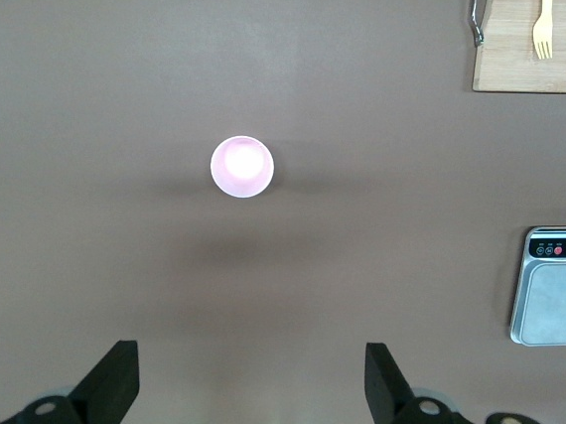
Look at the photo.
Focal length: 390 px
Q: The surface at [431, 362] — depth? Give it in centimeters.
A: It's 66.4 cm away.
Q: Report the depth value at the surface at [132, 335]. Give it in centimeters.
A: Roughly 60.9 cm.
Q: Range to the surface at [158, 109]? Give it in centimeters.
A: The depth is 52.0 cm.
Q: Depth reading at the surface at [374, 402]? Give it in centimeters.
A: About 13.3 cm.
Q: How far is the surface at [374, 402] away from the surface at [132, 335]? Give it in centimeters.
A: It comes to 56.3 cm.
